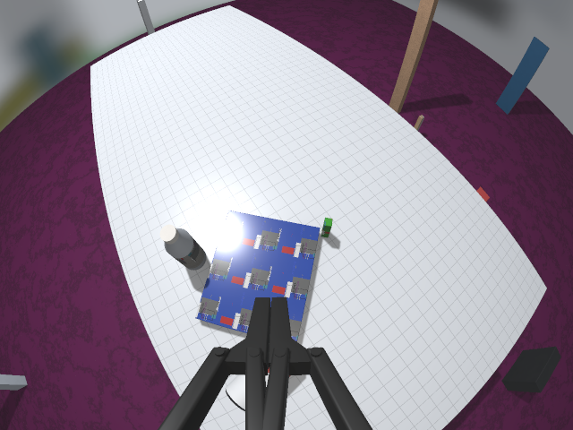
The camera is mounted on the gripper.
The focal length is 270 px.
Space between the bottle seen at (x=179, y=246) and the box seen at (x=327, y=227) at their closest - 0.241 m
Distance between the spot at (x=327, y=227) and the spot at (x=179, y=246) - 0.271 m
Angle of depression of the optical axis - 63 degrees
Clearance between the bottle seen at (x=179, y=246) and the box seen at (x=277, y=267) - 0.022 m
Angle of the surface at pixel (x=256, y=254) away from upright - 90 degrees
